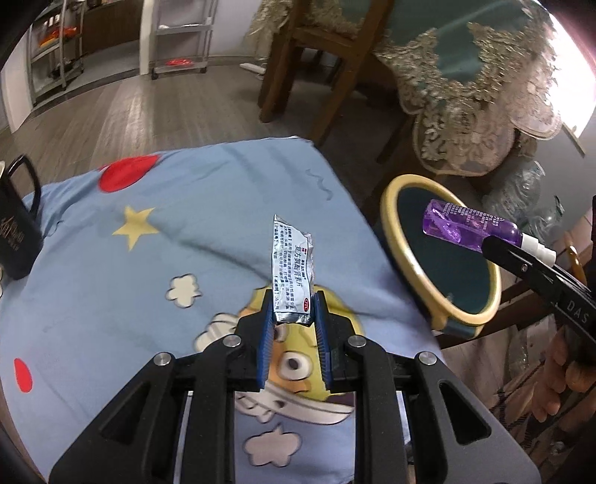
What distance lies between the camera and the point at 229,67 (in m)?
1.119

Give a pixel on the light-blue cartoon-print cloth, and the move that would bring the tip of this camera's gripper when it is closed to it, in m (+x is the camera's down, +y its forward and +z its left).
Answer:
(208, 209), offset (-0.072, 0.101, 0.093)

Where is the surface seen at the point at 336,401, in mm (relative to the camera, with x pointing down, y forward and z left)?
(134, 160, -35)

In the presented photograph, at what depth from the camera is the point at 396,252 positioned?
24.0cm

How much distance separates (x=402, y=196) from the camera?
1.046 ft

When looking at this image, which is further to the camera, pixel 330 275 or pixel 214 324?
pixel 330 275

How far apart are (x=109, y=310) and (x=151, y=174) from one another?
6.65 inches

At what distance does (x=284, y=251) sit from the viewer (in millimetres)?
118

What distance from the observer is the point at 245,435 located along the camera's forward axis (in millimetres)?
131

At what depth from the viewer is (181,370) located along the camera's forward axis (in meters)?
0.066

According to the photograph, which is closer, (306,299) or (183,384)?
(183,384)

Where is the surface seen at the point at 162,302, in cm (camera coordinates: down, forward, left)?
(5.1, 17.3, 11.7)

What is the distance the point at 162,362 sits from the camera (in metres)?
0.062

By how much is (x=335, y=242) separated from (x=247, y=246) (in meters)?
0.096

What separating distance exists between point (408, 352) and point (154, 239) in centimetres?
28.4

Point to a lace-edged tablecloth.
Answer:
(484,93)

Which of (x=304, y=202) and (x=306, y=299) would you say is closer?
(x=306, y=299)

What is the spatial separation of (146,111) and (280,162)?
0.840m

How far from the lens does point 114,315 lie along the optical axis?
0.148m
